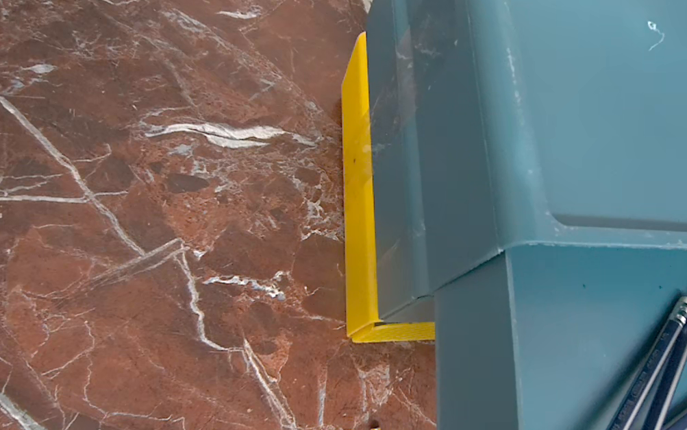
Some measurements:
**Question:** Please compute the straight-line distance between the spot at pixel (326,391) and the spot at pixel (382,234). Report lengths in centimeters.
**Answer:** About 12.8 cm.

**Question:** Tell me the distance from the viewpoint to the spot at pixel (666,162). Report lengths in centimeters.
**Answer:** About 17.1 cm.

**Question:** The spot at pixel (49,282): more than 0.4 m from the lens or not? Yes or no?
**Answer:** No.

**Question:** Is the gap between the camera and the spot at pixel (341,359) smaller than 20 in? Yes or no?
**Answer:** Yes.

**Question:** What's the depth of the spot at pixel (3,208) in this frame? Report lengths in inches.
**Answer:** About 12.8 in.

